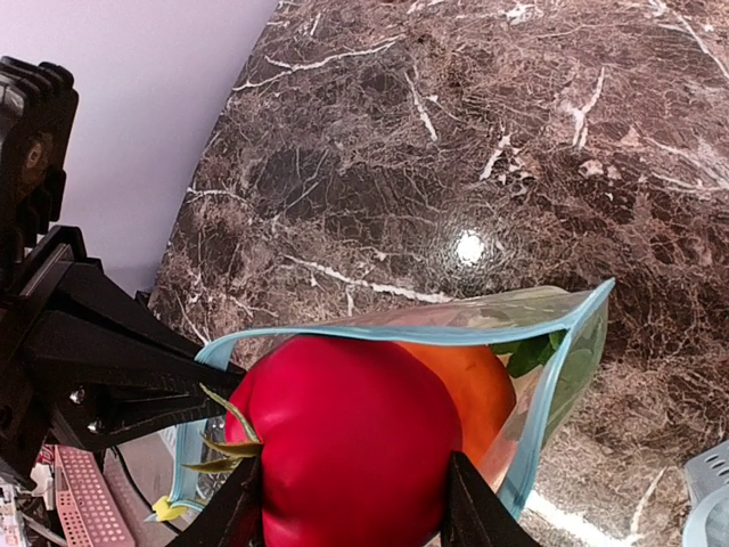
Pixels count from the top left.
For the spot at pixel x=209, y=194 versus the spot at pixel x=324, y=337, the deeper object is the spot at pixel x=209, y=194.
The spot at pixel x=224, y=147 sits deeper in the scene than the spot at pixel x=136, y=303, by 35.5 centimeters.
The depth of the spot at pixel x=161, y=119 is 48.7 centimeters.
